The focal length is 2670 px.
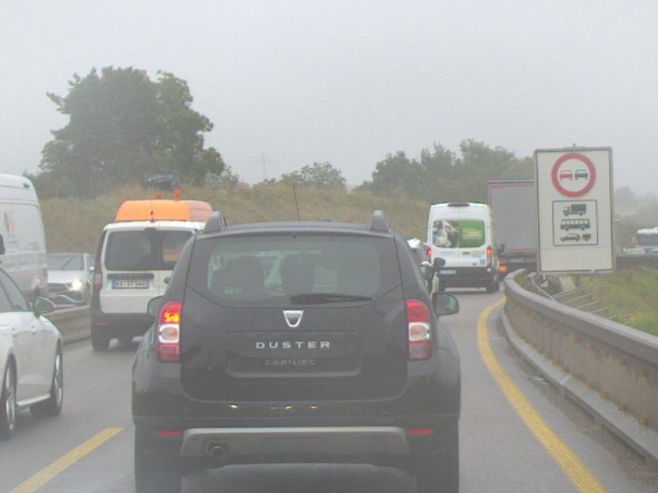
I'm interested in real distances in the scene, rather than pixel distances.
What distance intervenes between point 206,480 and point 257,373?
0.69m

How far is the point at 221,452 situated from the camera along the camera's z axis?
14.1 m

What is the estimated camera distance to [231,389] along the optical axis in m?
14.0

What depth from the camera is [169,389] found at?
1411cm

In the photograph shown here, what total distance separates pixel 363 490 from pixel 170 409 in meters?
1.10

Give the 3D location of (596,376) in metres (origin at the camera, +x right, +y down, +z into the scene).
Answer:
(2.40, 1.16, 23.90)

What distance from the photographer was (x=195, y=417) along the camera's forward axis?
46.1 feet

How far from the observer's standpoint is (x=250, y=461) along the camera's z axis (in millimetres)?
14145

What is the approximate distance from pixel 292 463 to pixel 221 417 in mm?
446

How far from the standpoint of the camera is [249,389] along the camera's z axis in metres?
14.0

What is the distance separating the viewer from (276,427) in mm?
14103

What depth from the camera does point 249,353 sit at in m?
14.0

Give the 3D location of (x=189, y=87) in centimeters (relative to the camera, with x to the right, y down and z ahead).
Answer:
(-73, -83, 1397)

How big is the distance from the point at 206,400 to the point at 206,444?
0.24m

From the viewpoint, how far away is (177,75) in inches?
552

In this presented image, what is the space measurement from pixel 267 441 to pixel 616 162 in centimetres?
2941

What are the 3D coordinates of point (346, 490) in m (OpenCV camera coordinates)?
(0.09, 1.28, 14.07)
